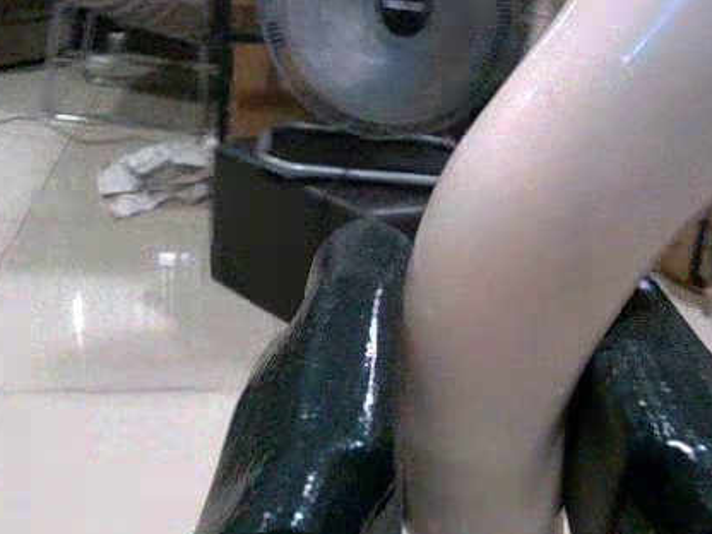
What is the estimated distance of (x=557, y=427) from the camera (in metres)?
0.071

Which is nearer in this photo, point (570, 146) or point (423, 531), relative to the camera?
point (570, 146)

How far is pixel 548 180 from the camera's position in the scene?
2.39 inches

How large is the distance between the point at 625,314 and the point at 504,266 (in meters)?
0.017

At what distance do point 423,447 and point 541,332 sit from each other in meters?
0.020

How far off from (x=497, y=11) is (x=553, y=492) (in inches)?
43.50

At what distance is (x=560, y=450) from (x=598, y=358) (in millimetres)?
13

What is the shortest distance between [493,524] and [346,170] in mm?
1064

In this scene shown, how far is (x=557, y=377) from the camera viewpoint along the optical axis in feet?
0.220

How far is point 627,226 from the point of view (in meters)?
0.060

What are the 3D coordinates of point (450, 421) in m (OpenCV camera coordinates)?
(0.010, 0.016, 0.072)

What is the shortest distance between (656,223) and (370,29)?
1.021 metres

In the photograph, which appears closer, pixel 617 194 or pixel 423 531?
pixel 617 194

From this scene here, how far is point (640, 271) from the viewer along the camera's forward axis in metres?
0.064

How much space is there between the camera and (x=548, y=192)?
61mm

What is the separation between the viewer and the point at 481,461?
0.073 meters

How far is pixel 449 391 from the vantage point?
0.071 m

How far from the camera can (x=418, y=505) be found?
80mm

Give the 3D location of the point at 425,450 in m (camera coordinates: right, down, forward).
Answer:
(0.007, 0.020, 0.076)

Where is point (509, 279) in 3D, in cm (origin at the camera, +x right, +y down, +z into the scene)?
(1.4, 0.1, 6.4)
